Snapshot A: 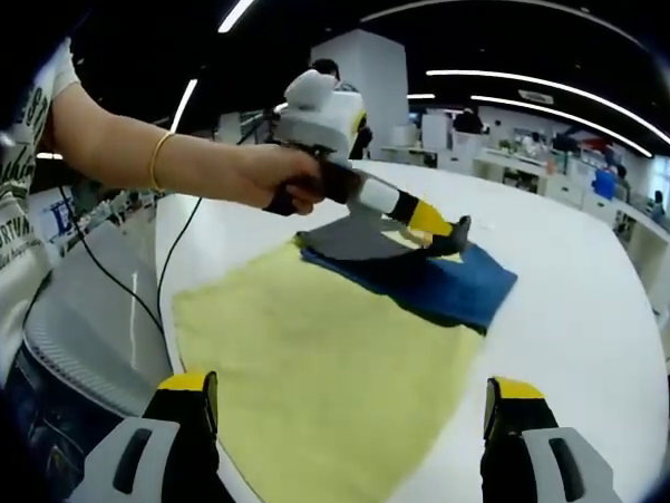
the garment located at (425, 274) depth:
29.2 cm
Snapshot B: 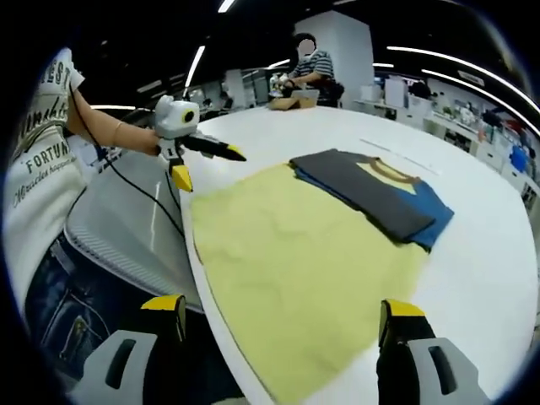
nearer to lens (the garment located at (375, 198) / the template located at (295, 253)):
The template
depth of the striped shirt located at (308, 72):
129.6 cm
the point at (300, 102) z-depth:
117.5 cm
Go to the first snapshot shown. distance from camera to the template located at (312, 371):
18.8 cm
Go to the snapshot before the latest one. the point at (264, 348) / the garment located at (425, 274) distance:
21.4 cm
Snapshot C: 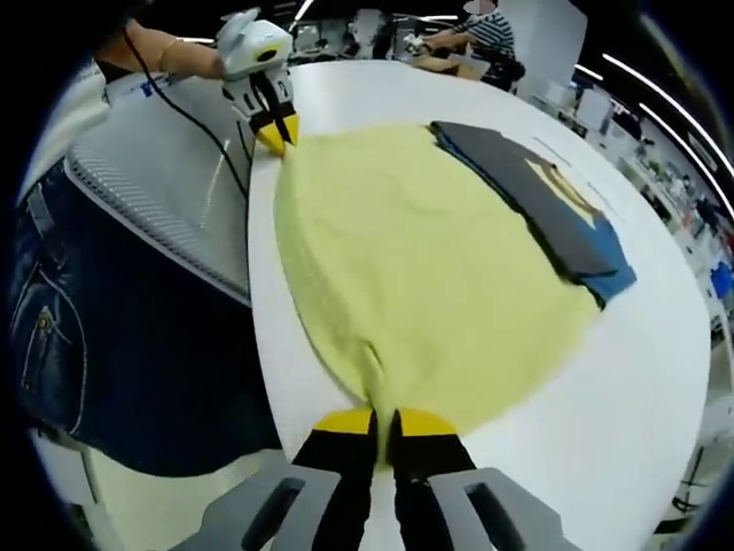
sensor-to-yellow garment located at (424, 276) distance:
15.7 cm
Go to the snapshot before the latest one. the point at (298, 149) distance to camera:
48.6 cm
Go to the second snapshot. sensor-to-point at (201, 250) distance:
23.7 cm
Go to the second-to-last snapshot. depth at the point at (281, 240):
23.5 cm
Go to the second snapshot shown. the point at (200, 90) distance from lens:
385.7 cm
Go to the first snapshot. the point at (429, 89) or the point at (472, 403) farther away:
The point at (429, 89)
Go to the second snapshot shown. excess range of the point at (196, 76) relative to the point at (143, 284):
342.9 cm
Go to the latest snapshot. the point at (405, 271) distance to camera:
15.9 cm
